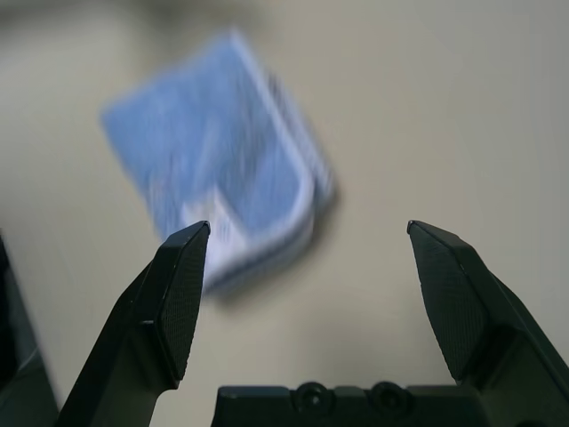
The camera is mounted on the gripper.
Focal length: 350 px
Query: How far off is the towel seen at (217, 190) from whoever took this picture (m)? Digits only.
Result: 0.256
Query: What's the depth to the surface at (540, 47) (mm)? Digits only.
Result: 269
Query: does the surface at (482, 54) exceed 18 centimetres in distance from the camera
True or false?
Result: true
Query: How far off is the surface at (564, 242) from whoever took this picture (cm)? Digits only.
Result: 23.2
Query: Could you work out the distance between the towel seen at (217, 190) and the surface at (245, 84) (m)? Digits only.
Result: 0.094
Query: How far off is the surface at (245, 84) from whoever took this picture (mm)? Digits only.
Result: 285
